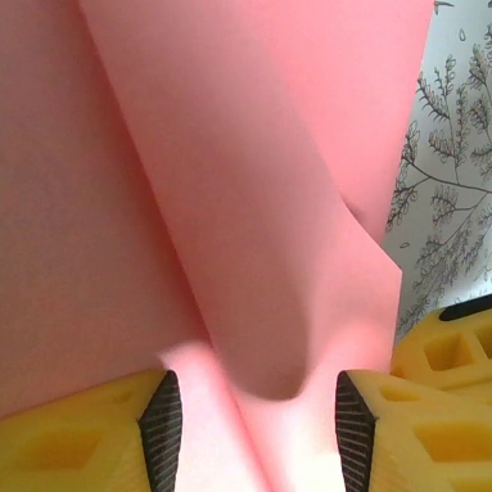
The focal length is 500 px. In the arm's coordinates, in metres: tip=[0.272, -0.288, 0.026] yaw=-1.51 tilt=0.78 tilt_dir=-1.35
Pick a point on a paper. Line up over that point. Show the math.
Paper: pixel (95, 234)
Going straight down, the gripper lands at: (225, 369)
Offset right in the image: about -0.022 m
Offset up in the image: about 0.035 m
Image right, in the arm's axes = (cos(yaw), sin(yaw)) = (cos(-1.51), sin(-1.51)) = (0.061, -0.998)
Image up, in the arm's axes = (-sin(yaw), cos(yaw)) = (0.998, 0.061)
Move = offset right * image right + offset up * image up = -0.022 * (0.061, -0.998) + 0.035 * (0.998, 0.061) = (0.034, 0.024) m
Goal = tip + move = (0.272, -0.288) + (0.034, 0.024) = (0.306, -0.264) m
Length of the move = sqrt(0.034^2 + 0.024^2) = 0.042 m
Lined up before the move (within 0.02 m)? 0.042 >= 0.02, so no
